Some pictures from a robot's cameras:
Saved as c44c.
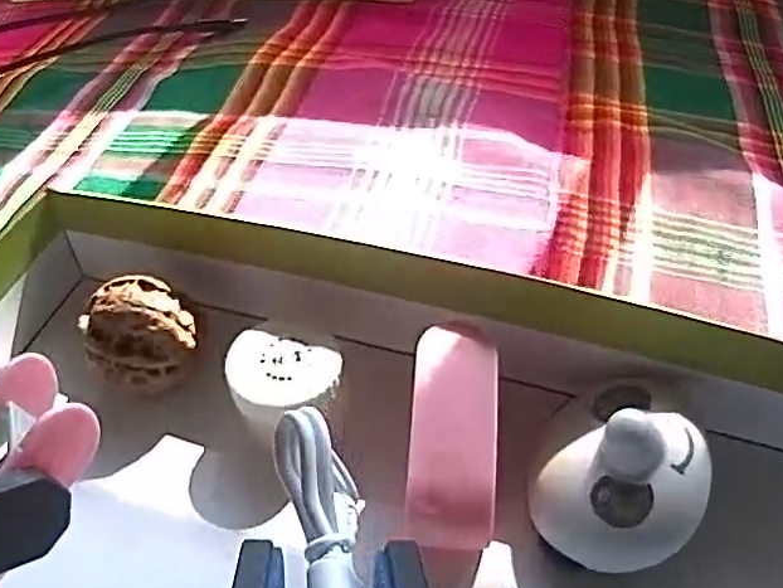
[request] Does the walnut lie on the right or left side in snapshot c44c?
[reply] Left
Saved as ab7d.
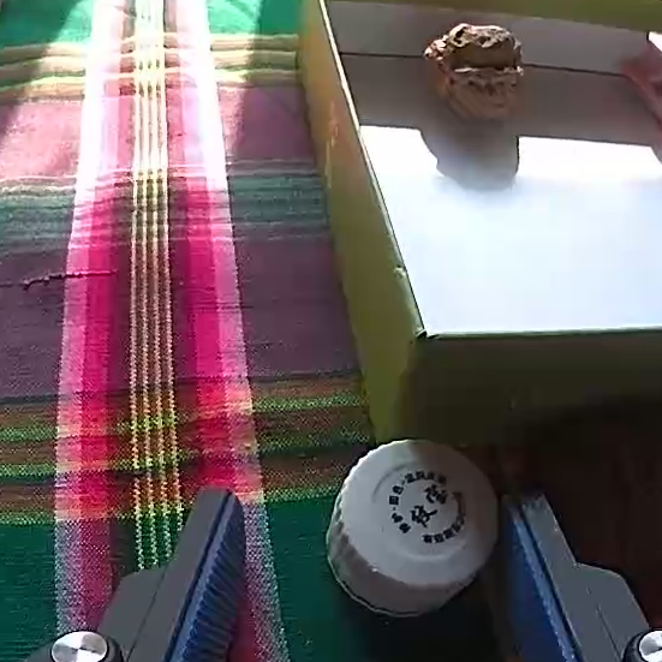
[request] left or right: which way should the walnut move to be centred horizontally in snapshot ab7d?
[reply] Left
